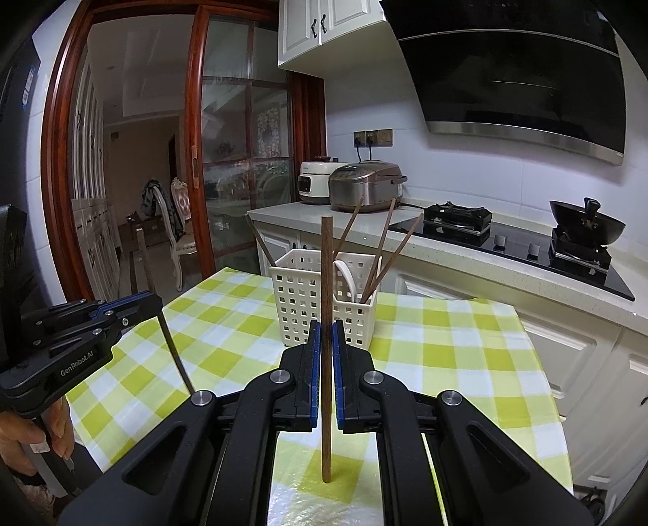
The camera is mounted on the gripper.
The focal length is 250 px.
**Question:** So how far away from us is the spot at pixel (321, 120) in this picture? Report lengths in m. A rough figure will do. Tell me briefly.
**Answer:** The camera is separated from the spot at pixel (321, 120) by 1.4 meters.

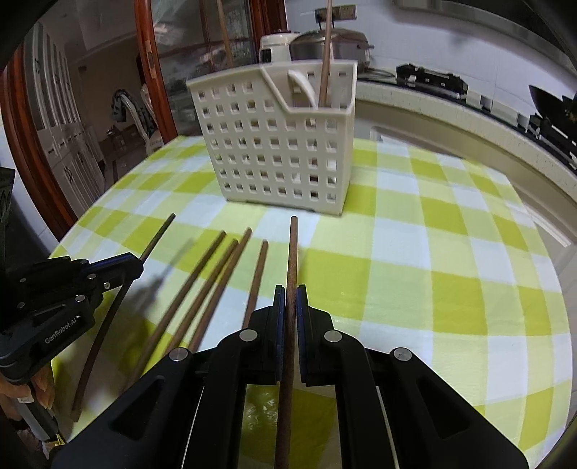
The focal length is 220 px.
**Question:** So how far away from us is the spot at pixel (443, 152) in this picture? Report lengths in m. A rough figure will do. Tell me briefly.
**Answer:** The camera is separated from the spot at pixel (443, 152) by 0.4 meters.

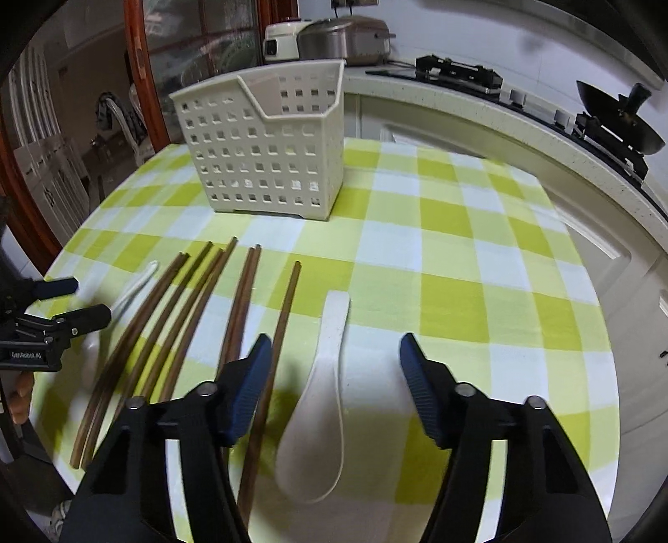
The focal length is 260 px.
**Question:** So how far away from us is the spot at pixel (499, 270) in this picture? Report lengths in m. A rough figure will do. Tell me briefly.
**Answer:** The camera is separated from the spot at pixel (499, 270) by 0.2 meters.

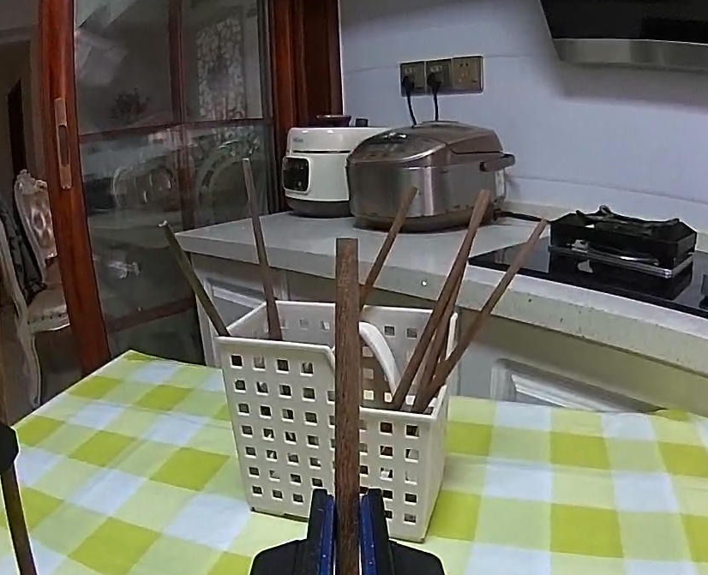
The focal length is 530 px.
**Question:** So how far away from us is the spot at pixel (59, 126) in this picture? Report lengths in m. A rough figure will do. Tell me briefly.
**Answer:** The camera is separated from the spot at pixel (59, 126) by 1.1 meters.

